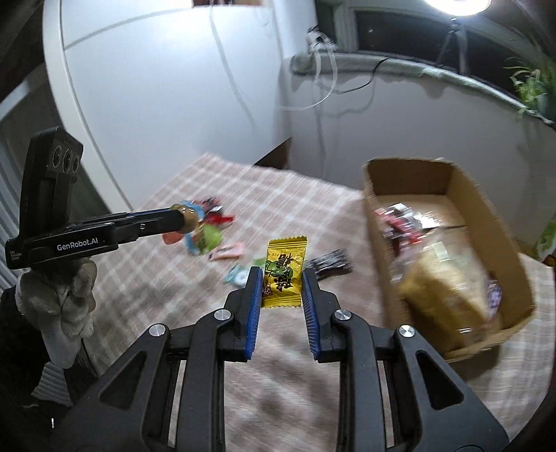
* **farther object (the point at 436,215 | the point at 114,189):** the point at 114,189
* **the point at 274,95 observed depth:** 623 millimeters
* **sensor-to-point at 460,226 distance:** 224 millimeters
* **larger camera distance the point at 190,89 or the point at 219,378:** the point at 190,89
* **range to the point at 253,37:** 449 millimeters
* **Distance (the point at 114,189, the point at 460,226):** 596 millimeters
